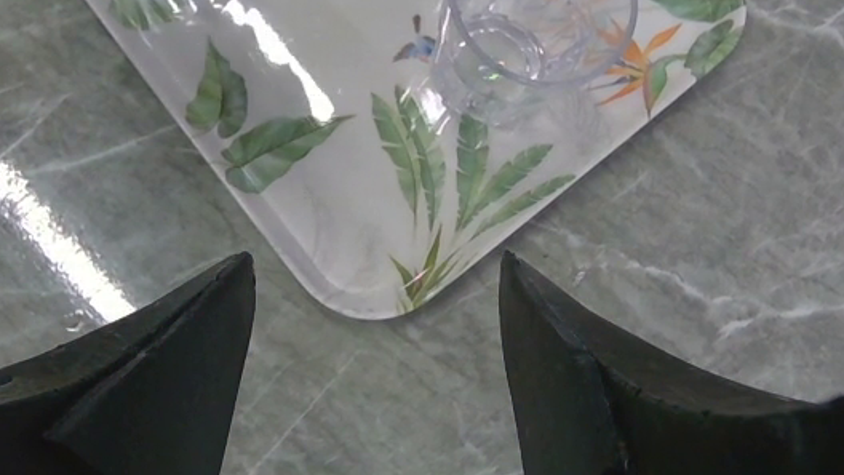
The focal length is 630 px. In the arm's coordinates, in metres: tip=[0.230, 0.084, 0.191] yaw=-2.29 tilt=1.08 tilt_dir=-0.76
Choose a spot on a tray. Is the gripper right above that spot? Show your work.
Tray: pixel (282, 51)
Spot straight below the gripper: (358, 299)
Gap right in the image ≈ -0.044 m
Gap up in the image ≈ 0.133 m
Image right, in the arm's axes = (cos(yaw), sin(yaw)) = (cos(-2.29), sin(-2.29)) = (-0.659, -0.752)
Image up, in the arm's axes = (-sin(yaw), cos(yaw)) = (0.752, -0.659)
Move = gap right × image right + gap up × image up = -0.044 × (-0.659, -0.752) + 0.133 × (0.752, -0.659) = (0.129, -0.055) m
Target = tip + move = (0.230, 0.084) + (0.129, -0.055) = (0.359, 0.029) m
Distance to move = √(0.129² + (-0.055)²) = 0.140 m
Lined up (within 0.02 m)? 0.140 ≥ 0.02, so no
